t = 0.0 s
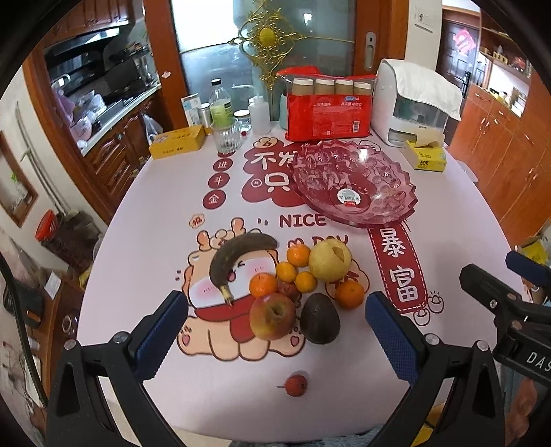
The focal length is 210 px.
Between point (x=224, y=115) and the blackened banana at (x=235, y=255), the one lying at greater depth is point (x=224, y=115).
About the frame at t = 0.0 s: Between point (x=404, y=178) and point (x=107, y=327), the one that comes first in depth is point (x=107, y=327).
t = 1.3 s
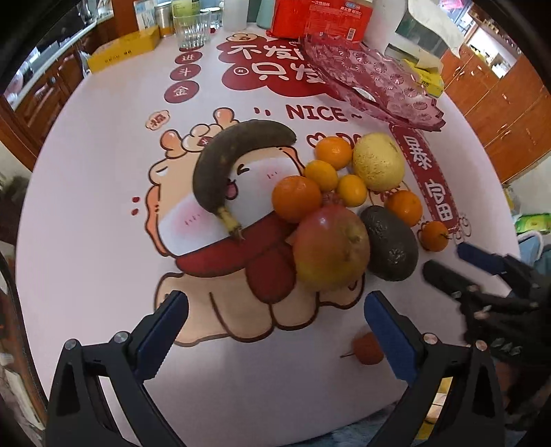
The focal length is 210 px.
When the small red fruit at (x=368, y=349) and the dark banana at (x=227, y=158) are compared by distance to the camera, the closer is the small red fruit.
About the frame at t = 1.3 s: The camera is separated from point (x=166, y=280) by 17.2 centimeters.
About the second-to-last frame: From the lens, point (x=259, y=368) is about 26.5 centimeters away.
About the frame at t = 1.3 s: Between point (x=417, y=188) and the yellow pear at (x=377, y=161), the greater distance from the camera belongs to point (x=417, y=188).
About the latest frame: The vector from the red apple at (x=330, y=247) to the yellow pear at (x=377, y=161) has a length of 11.2 centimeters.
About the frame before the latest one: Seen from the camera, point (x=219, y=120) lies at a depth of 60.0 centimeters.
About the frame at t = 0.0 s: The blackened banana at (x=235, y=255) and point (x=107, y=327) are 30.9 centimeters apart.
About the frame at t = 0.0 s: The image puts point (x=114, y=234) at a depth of 42.7 centimeters.
